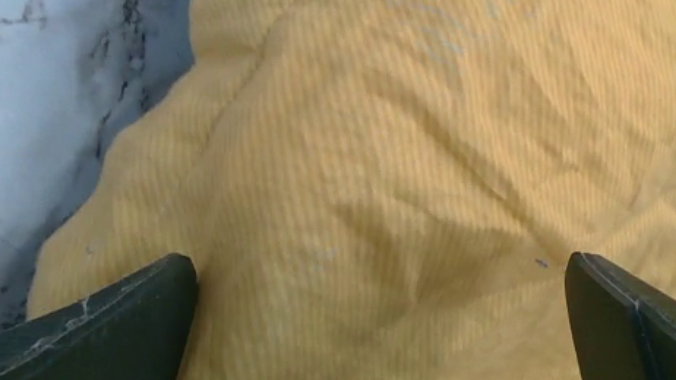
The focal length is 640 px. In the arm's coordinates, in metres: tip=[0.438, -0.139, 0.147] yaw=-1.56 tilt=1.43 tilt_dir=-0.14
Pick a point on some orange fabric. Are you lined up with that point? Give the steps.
Orange fabric: pixel (490, 123)
Spot straight below the gripper: (383, 268)
Error right in the image ≈ 0.011 m
Error up in the image ≈ 0.034 m
Image right, in the arm's axes = (cos(yaw), sin(yaw)) = (cos(-1.56), sin(-1.56)) = (0.011, -1.000)
Image up, in the arm's axes = (-sin(yaw), cos(yaw)) = (1.000, 0.011)
Move = error right × image right + error up × image up = 0.011 × (0.011, -1.000) + 0.034 × (1.000, 0.011) = (0.034, -0.011) m
New position = tip + move = (0.438, -0.139) + (0.034, -0.011) = (0.472, -0.150) m
Distance to move = √(0.034² + (-0.011)²) = 0.036 m
Lined up (within 0.02 m)? 0.036 ≥ 0.02, so no
